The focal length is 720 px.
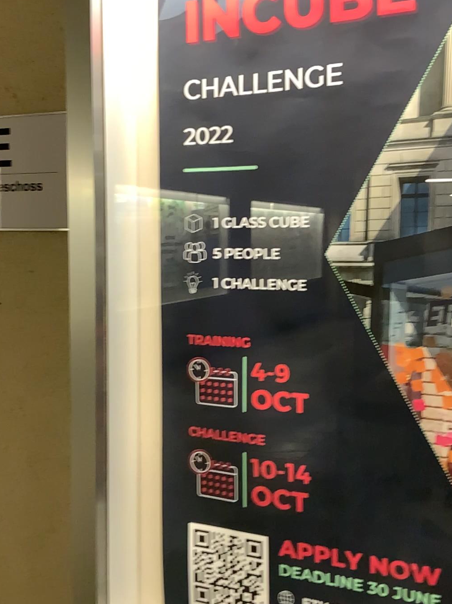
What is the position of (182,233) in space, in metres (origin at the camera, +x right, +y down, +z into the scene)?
(-0.07, -0.11, 1.16)

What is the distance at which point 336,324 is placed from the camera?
1.07 m

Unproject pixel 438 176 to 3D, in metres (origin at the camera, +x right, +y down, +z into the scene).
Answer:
(0.29, -0.17, 0.97)

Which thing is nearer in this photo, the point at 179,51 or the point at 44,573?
the point at 179,51

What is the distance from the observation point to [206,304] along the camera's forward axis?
1.15 meters

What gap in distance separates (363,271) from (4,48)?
802 mm

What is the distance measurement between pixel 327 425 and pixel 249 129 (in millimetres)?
466

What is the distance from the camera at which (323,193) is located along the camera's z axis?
1.05 meters

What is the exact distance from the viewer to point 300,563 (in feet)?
3.68

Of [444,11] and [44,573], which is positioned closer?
[444,11]

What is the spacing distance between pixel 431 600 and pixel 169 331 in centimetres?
56

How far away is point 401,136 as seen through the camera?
3.24 feet

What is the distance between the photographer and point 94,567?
1161 mm

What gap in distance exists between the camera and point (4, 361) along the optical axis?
1.39 metres

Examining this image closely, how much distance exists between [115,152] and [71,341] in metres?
0.31

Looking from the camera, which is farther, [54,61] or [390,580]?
[54,61]

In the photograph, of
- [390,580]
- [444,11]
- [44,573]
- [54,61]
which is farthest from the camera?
[44,573]

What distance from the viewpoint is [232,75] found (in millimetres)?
1102

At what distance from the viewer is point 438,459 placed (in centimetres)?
101

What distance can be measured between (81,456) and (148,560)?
0.83ft

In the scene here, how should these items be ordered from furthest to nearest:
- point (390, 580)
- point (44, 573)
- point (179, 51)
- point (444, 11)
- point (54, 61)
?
point (44, 573), point (54, 61), point (179, 51), point (390, 580), point (444, 11)

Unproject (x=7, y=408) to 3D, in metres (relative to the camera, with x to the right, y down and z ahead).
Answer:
(-0.42, 0.20, 1.40)

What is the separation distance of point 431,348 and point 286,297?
0.23 meters
